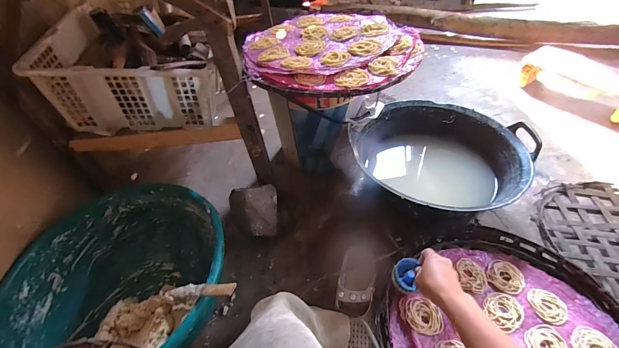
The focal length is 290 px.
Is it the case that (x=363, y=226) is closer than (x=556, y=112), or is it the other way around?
(x=363, y=226)

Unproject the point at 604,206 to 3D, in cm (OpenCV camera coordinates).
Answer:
(77.4, 8.7, 76.9)

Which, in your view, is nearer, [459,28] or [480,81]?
[480,81]

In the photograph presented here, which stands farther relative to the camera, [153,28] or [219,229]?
[153,28]

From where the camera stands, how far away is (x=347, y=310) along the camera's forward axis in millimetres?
592

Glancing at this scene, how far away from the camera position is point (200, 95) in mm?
645

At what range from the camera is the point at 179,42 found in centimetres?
84.6

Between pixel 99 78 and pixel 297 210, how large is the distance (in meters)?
0.556

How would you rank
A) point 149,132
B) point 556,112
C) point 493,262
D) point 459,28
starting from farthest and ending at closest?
point 459,28, point 556,112, point 149,132, point 493,262

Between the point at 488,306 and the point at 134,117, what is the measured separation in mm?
865

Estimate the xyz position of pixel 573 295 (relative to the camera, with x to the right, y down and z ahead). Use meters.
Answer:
(0.528, 0.243, 0.585)

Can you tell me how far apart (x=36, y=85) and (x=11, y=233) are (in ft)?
1.047

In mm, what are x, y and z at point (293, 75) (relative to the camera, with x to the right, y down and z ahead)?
(-32, -198, 590)

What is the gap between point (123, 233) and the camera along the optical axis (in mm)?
785

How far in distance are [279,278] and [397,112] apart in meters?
0.589

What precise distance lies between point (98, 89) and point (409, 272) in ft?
2.444

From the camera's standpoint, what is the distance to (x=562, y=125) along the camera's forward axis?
1064mm

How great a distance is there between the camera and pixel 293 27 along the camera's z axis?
78.5 centimetres

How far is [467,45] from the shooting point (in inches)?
59.18

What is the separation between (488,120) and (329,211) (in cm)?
51.2

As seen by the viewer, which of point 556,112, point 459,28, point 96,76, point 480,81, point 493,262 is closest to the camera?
point 96,76

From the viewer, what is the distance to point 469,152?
2.845ft

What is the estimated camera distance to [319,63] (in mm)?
618
